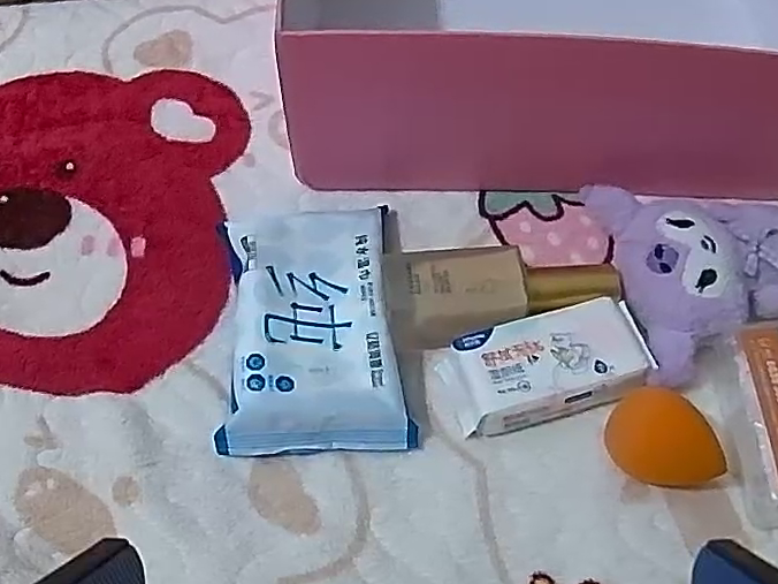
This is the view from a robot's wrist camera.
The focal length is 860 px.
Locate a small white tissue pack and estimate the distance from the camera (inches). (Use unknown if it's out of view.)
(544, 369), 13 inches
At which pixel can you see a blue wipes pack, and how far away, in inches? (Use unknown if it's out of view.)
(311, 336), 13 inches
At which pixel can you see the purple plush, and how far away, in inches? (Use unknown if it's out of view.)
(706, 277), 13 inches
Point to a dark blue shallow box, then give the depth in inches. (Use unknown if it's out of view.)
unknown
Point to the beige bottle. (Use unknown if it's out of view.)
(481, 288)
